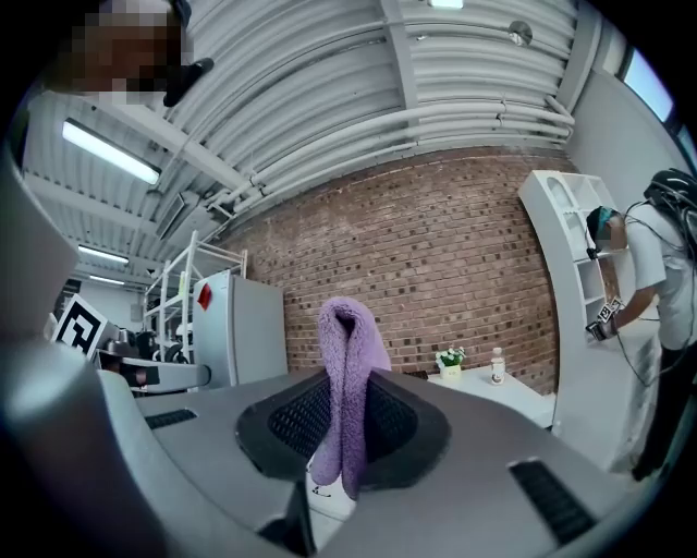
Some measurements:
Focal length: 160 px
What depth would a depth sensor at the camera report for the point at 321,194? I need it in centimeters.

150.6 cm

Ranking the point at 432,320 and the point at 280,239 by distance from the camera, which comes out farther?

the point at 280,239

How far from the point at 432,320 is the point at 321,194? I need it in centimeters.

148.9 cm

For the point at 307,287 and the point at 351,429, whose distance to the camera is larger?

the point at 307,287

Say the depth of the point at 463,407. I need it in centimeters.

5.0 cm

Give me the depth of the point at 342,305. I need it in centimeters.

9.7 cm

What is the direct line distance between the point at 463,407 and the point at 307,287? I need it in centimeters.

137.2 cm

